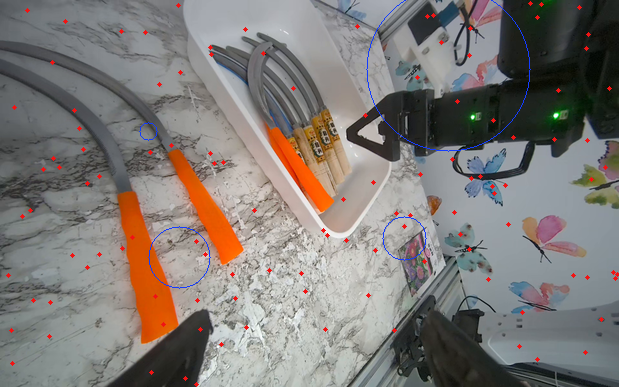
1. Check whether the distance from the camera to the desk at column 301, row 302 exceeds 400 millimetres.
No.
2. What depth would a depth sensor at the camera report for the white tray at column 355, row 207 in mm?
385 millimetres.
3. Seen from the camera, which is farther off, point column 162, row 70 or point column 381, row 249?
Point column 381, row 249.
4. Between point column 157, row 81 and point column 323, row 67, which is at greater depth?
Point column 323, row 67.
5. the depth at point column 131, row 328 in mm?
220 millimetres.
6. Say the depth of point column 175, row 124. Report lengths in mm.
280 millimetres.
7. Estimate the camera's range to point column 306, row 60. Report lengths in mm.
424 millimetres.
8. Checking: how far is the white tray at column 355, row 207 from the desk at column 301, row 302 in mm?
171 millimetres.
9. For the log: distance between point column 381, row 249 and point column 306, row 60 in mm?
405 millimetres.
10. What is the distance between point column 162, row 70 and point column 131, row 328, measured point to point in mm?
286 millimetres.
